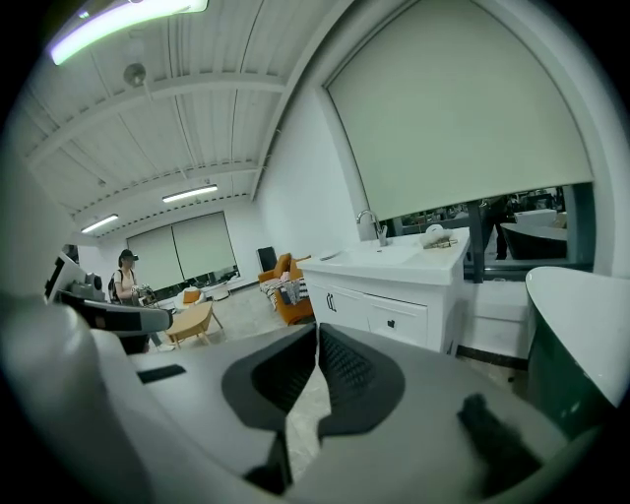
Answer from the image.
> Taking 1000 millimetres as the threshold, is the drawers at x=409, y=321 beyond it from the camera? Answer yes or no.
No
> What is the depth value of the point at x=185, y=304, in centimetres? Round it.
From the viewpoint of this photo, the point at x=185, y=304 is 305 centimetres away.
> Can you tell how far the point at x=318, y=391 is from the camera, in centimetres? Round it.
Looking through the camera, the point at x=318, y=391 is about 79 centimetres away.
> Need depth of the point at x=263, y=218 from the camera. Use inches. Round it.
The range from the camera to the point at x=263, y=218 is 163 inches.
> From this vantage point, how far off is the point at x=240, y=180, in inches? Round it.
From the viewpoint of this photo, the point at x=240, y=180 is 138 inches away.
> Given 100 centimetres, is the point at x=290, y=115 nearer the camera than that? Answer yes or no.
No
